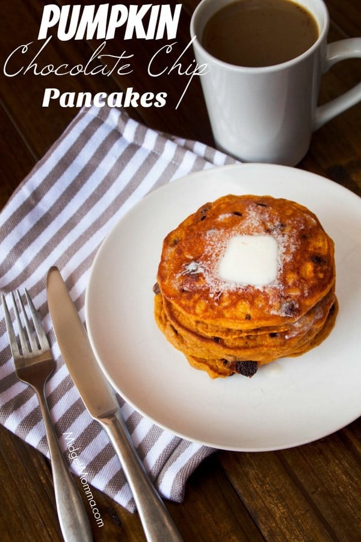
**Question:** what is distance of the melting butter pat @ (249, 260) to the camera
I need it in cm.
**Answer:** 54.8 centimeters.

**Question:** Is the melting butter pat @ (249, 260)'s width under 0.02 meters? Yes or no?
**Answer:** No.

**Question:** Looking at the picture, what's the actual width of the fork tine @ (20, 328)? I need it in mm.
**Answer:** 4 millimeters.

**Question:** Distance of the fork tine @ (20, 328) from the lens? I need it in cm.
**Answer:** 62.8 centimeters.

